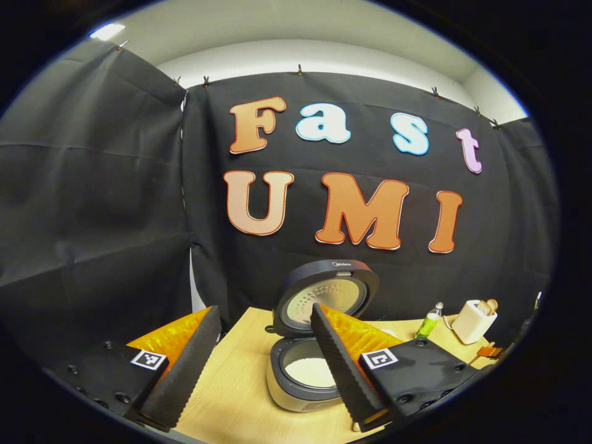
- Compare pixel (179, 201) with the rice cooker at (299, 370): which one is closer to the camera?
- The rice cooker at (299, 370).
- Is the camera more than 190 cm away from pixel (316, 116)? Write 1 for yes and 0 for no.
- 0
